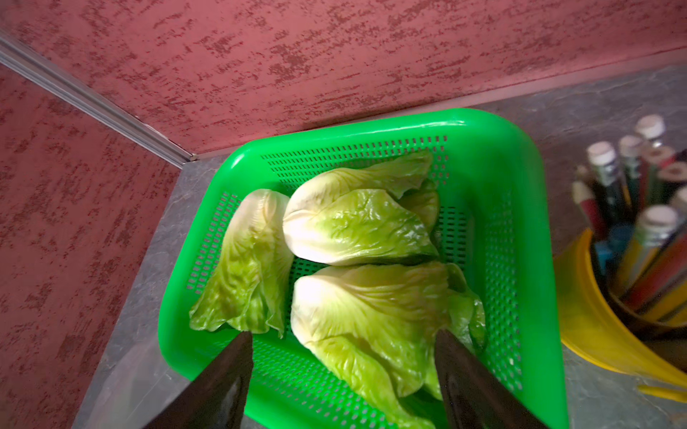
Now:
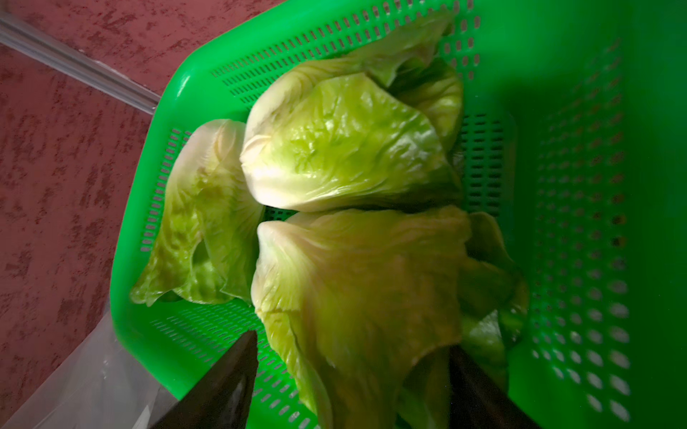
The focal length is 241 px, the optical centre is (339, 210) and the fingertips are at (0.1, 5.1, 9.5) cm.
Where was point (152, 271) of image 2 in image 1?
[213, 303]
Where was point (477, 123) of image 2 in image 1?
[449, 212]
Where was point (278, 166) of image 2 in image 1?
[318, 232]
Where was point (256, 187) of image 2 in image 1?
[294, 244]
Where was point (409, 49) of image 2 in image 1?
[410, 179]
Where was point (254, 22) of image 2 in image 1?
[303, 134]
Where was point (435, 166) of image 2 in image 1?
[424, 243]
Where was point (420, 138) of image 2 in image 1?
[416, 228]
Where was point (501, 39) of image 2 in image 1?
[462, 168]
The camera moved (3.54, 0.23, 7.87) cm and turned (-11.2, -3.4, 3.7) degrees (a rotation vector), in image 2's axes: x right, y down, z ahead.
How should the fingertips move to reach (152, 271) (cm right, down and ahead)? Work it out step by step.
Match in image 1: (213, 303)
Lens distortion: small
Without the rotation = (213, 303) rotated by (11.2, 3.4, -3.7) degrees = (241, 257)
Parallax in x = 241 - 152 = 89 px
Pixels from centre = 241 - 339 = -98 px
Depth = (focal length * move right - pixels from centre * move ahead) / parallax = (241 * 3.54 - (-98) * 7.87) / 89 = (853.14 - (-771.26)) / 89 = 1624.4 / 89 = 18.3 cm
Right of the camera ~ -14.2 cm
Down from the camera ~ 4.3 cm
Offset = (right, down, depth) - fingertips = (-14.2, 4.3, 18.3) - (0.1, 5.1, 9.5) = (-14.3, -0.8, 8.8) cm
Is that point where the fingertips would close? no
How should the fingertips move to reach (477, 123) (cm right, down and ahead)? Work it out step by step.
Match in image 1: (449, 212)
Lens distortion: small, but non-square pixels can throw off triangulation
Depth ~ 18.7 cm
Right of the camera ~ 10.8 cm
Down from the camera ~ -6.3 cm
Offset = (right, down, depth) - fingertips = (10.8, -6.3, 18.7) - (0.1, 5.1, 9.5) = (10.7, -11.4, 9.2) cm
Is that point where the fingertips would close? no
